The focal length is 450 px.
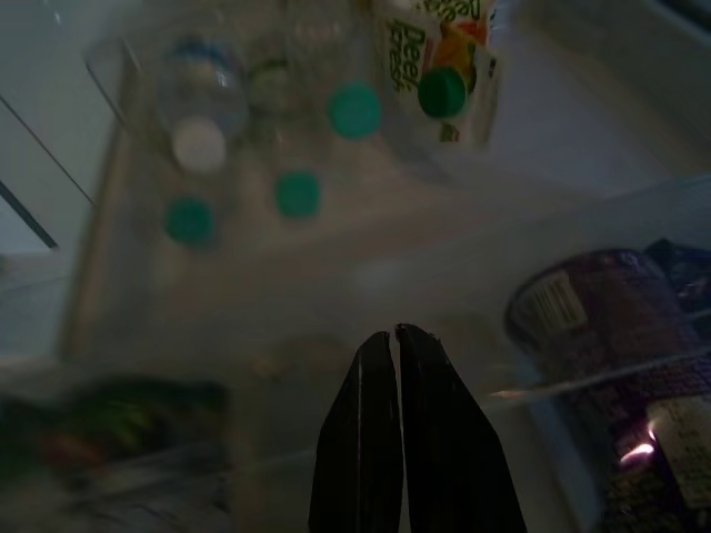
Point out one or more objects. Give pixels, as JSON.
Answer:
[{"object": "juice carton", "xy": [439, 68]}]

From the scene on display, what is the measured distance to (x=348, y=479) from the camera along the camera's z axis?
0.216 feet

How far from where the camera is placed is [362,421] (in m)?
0.073

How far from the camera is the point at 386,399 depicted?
79mm

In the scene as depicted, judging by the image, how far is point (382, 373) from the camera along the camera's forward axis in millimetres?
83

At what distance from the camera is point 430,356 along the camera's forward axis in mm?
86
